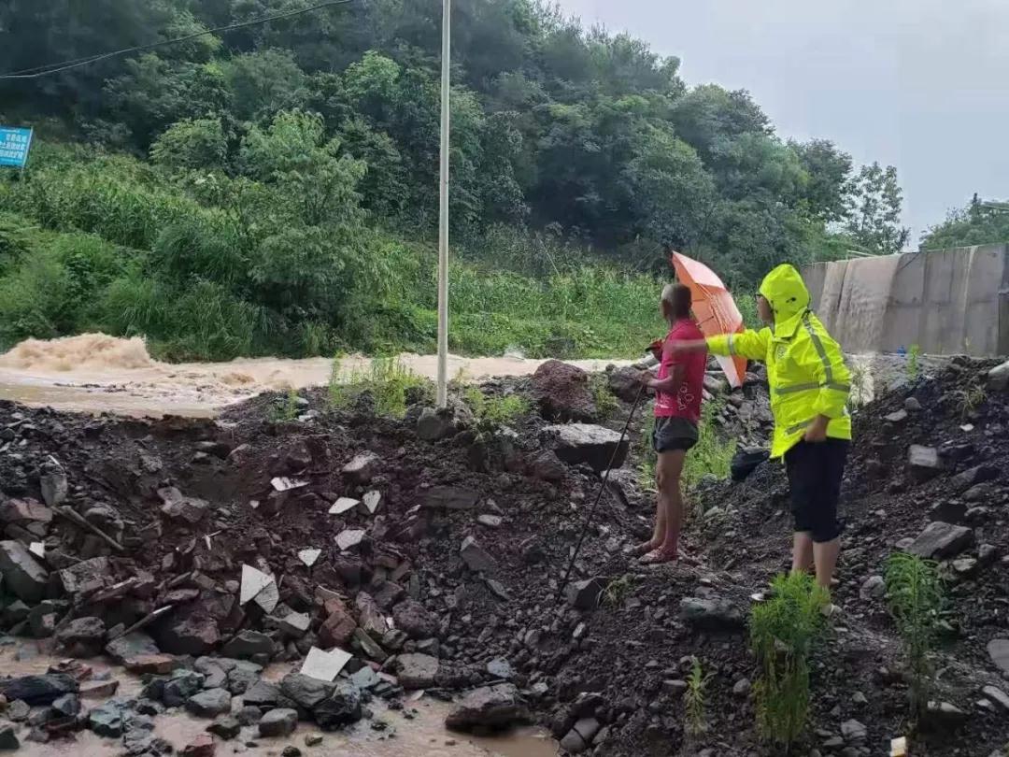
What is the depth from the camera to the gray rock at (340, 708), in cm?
392.4
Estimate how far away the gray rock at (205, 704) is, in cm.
388.1
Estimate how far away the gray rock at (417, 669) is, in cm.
441.4
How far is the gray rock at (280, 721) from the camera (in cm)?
376.0
